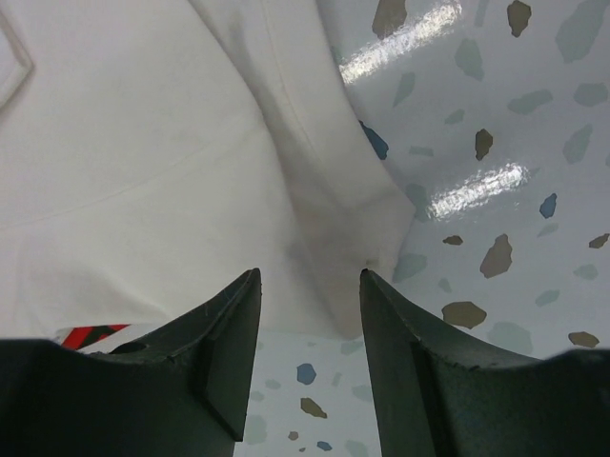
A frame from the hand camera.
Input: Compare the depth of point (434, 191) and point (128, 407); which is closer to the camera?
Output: point (128, 407)
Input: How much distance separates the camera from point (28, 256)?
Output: 233 mm
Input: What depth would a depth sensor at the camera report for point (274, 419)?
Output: 240 mm
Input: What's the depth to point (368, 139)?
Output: 170 mm
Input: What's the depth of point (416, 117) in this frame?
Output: 163 mm
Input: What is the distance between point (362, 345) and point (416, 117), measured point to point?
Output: 123 mm
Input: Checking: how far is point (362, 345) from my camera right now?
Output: 208 mm
